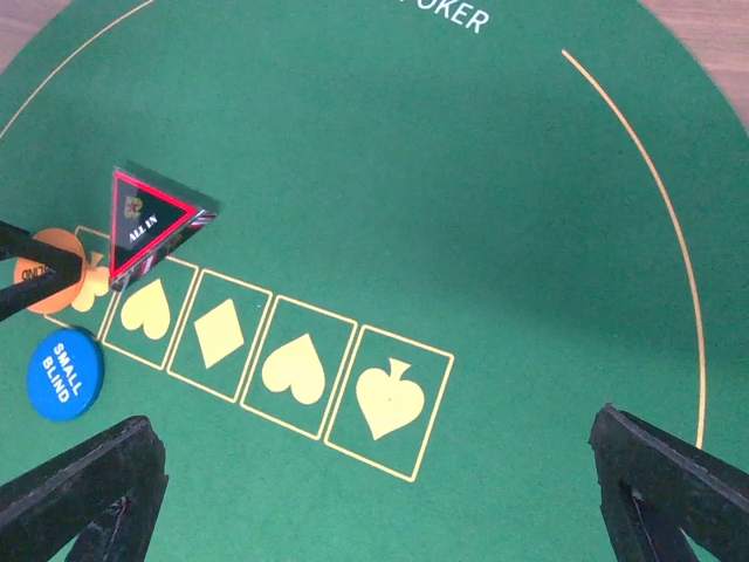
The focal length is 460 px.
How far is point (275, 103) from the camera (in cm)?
23.7
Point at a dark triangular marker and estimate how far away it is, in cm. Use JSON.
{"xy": [157, 213], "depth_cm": 23.4}
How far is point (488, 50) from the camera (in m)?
0.210
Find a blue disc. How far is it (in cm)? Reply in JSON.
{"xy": [66, 368], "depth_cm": 24.2}
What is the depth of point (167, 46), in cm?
26.3
